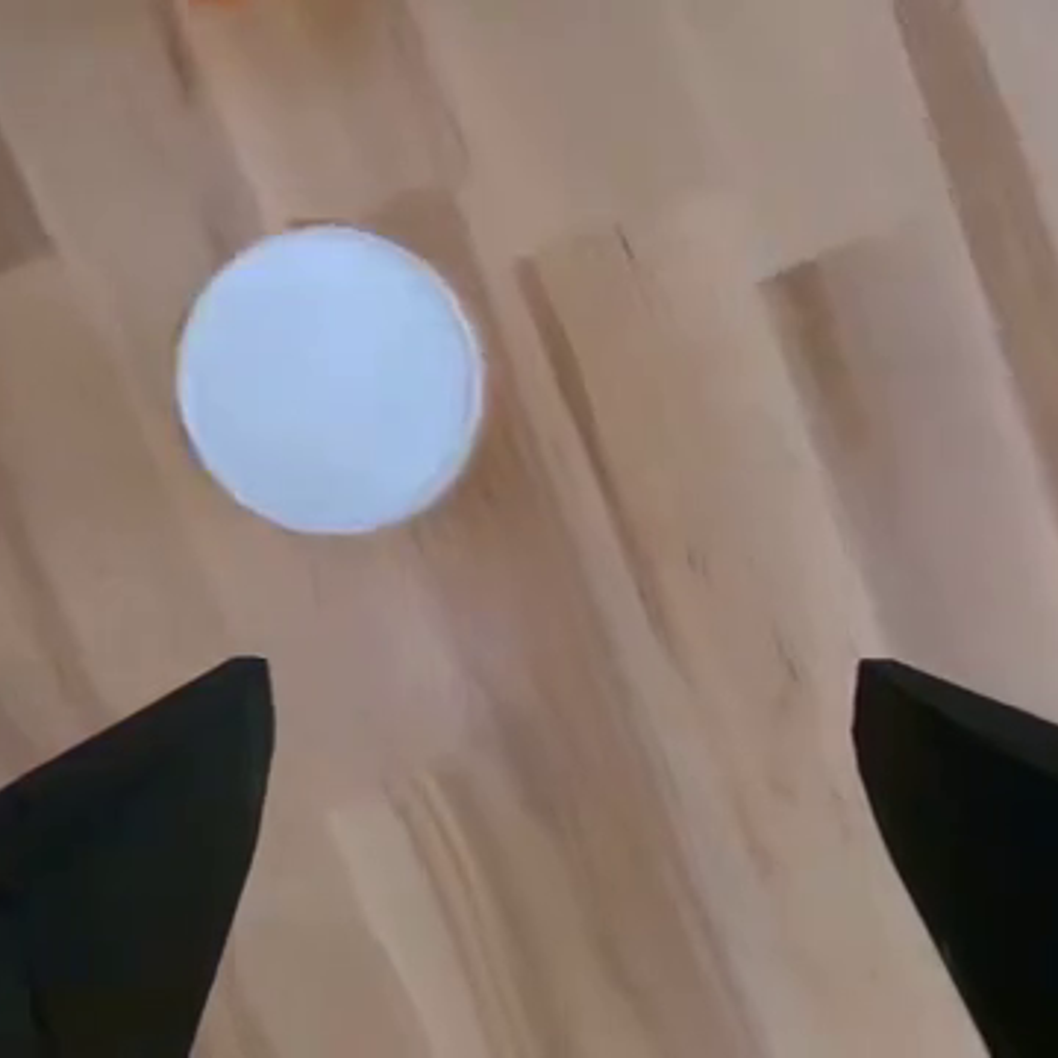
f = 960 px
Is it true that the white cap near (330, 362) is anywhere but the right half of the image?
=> yes
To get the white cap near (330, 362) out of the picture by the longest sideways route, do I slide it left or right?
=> right
